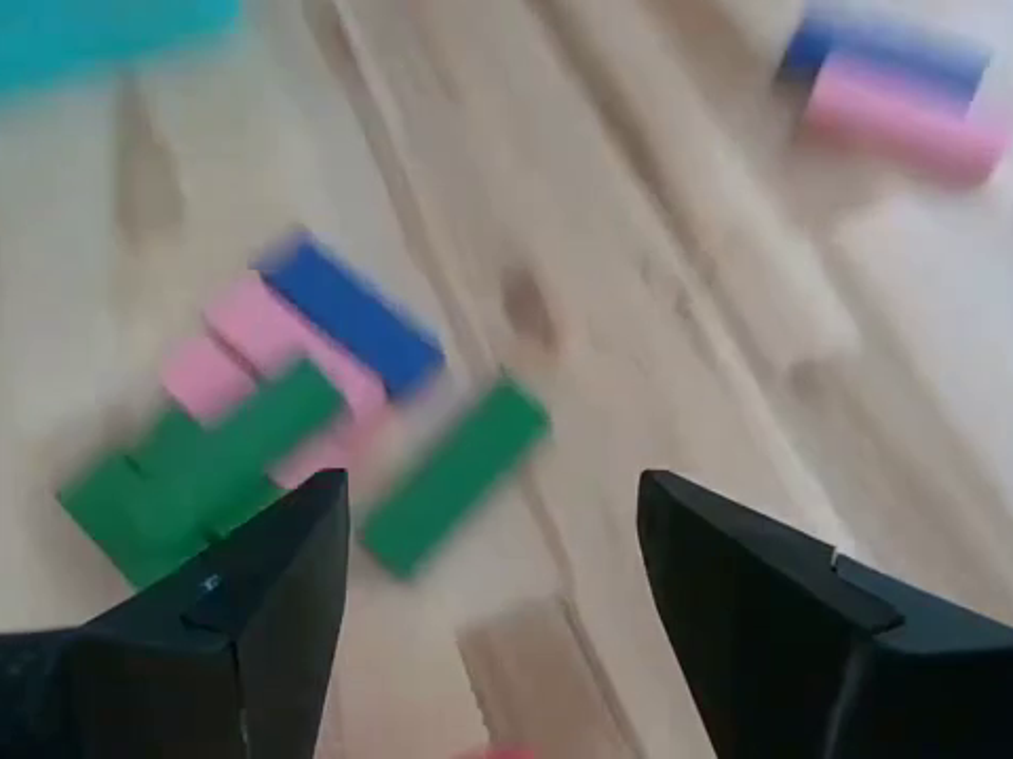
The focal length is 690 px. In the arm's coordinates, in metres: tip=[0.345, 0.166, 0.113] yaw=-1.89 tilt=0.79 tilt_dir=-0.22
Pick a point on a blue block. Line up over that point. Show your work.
Blue block: pixel (328, 292)
Where the gripper would land: (521, 592)
Gap right in the picture ≈ -0.066 m
Gap up in the picture ≈ 0.105 m
Picture right, in the arm's axes = (cos(yaw), sin(yaw)) = (cos(-1.89), sin(-1.89)) = (-0.314, -0.949)
Picture up, in the arm's axes = (-sin(yaw), cos(yaw)) = (0.949, -0.314)
Move = gap right × picture right + gap up × picture up = -0.066 × (-0.314, -0.949) + 0.105 × (0.949, -0.314) = (0.120, 0.030) m
New position = tip + move = (0.345, 0.166) + (0.120, 0.030) = (0.465, 0.196) m
Length of the move = √(0.120² + 0.030²) = 0.124 m
Already lined up (within 0.02 m)? 0.124 ≥ 0.02, so no
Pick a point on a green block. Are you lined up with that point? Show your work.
Green block: pixel (501, 429)
Where the gripper would land: (521, 592)
Gap right in the picture ≈ -0.004 m
Gap up in the picture ≈ 0.051 m
Picture right, in the arm's axes = (cos(yaw), sin(yaw)) = (cos(-1.89), sin(-1.89)) = (-0.314, -0.949)
Picture up, in the arm's axes = (-sin(yaw), cos(yaw)) = (0.949, -0.314)
Move = gap right × picture right + gap up × picture up = -0.004 × (-0.314, -0.949) + 0.051 × (0.949, -0.314) = (0.050, -0.012) m
New position = tip + move = (0.345, 0.166) + (0.050, -0.012) = (0.395, 0.154) m
Length of the move = √(0.050² + (-0.012)²) = 0.051 m
Lined up (within 0.02 m)? 0.051 ≥ 0.02, so no
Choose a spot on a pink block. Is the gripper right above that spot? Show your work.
Pink block: pixel (866, 108)
Where the gripper would land: (521, 592)
Gap right in the picture ≈ 0.146 m
Gap up in the picture ≈ 0.183 m
Picture right, in the arm's axes = (cos(yaw), sin(yaw)) = (cos(-1.89), sin(-1.89)) = (-0.314, -0.949)
Picture up, in the arm's axes = (-sin(yaw), cos(yaw)) = (0.949, -0.314)
Move = gap right × picture right + gap up × picture up = 0.146 × (-0.314, -0.949) + 0.183 × (0.949, -0.314) = (0.128, -0.196) m
New position = tip + move = (0.345, 0.166) + (0.128, -0.196) = (0.473, -0.030) m
Length of the move = √(0.128² + (-0.196)²) = 0.234 m
Lined up (within 0.02 m)? 0.234 ≥ 0.02, so no
